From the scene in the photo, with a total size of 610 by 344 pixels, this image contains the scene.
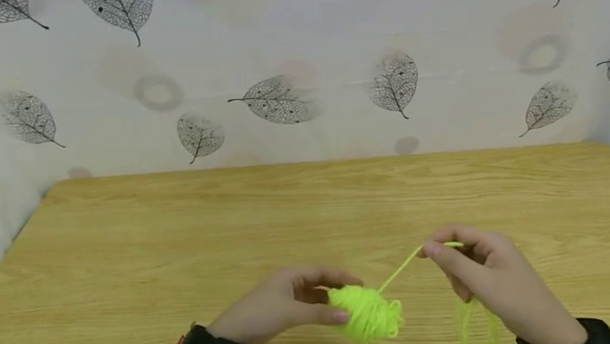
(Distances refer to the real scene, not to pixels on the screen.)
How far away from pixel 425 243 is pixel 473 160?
435mm

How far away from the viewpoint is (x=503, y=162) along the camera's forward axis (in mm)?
734

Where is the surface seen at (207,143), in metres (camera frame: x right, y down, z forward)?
(-0.167, -0.055, 0.711)

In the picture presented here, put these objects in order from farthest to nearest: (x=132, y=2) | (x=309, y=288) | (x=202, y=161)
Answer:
1. (x=202, y=161)
2. (x=132, y=2)
3. (x=309, y=288)

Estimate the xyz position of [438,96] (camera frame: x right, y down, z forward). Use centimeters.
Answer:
(21.6, -13.6, 68.0)

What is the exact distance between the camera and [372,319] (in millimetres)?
374

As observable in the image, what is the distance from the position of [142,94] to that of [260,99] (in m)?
0.183

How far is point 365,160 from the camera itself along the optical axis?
74.6cm

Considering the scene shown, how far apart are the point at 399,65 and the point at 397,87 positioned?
0.044 metres

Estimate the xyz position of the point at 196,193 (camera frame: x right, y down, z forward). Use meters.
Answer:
(-0.181, 0.039, 0.703)

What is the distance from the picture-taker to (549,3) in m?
0.572

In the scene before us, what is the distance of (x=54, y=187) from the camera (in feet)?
2.410

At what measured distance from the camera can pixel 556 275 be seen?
54.7 centimetres

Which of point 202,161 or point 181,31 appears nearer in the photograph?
point 181,31

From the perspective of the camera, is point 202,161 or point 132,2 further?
point 202,161

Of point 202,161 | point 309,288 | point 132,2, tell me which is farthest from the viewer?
point 202,161

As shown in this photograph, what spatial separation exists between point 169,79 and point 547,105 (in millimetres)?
615

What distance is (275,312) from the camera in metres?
0.385

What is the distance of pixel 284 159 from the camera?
0.754 meters

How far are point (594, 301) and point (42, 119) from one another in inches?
31.92

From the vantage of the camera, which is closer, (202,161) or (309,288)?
(309,288)

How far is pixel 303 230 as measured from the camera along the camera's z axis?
2.056ft

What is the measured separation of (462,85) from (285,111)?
28.7cm
